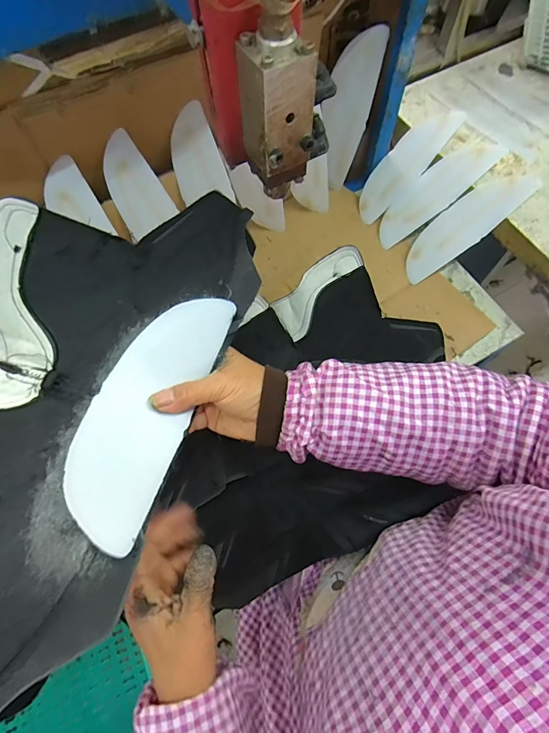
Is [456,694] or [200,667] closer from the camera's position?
[456,694]

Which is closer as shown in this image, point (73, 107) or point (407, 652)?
point (407, 652)

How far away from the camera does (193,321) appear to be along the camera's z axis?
0.319 m

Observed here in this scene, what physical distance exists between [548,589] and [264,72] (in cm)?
31.3

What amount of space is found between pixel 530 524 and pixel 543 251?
0.466 meters

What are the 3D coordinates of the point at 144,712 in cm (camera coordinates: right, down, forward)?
(-9.1, 24.1, 26.2)

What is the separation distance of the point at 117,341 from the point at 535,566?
32.4 centimetres

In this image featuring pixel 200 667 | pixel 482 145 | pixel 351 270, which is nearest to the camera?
pixel 200 667

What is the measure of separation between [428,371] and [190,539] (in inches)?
10.52

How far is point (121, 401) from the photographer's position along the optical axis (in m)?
0.290

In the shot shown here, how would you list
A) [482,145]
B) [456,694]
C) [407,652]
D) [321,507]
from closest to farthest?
[456,694] < [407,652] < [321,507] < [482,145]

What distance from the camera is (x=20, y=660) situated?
0.570 feet

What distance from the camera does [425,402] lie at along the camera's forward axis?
30.3cm

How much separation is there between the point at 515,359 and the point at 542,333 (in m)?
0.146

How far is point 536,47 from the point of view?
670mm

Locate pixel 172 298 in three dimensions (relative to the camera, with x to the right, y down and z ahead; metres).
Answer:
(-0.086, -0.057, 0.317)

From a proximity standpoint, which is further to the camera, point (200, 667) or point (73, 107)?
point (73, 107)

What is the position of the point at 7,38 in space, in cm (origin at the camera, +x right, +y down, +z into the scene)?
(-22.1, -27.1, 31.1)

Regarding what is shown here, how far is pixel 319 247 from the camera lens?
24.76 inches

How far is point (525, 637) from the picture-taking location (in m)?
0.184

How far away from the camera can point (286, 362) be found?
448 millimetres

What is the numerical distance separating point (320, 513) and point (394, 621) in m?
0.166

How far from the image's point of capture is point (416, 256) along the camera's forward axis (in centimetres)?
60.7
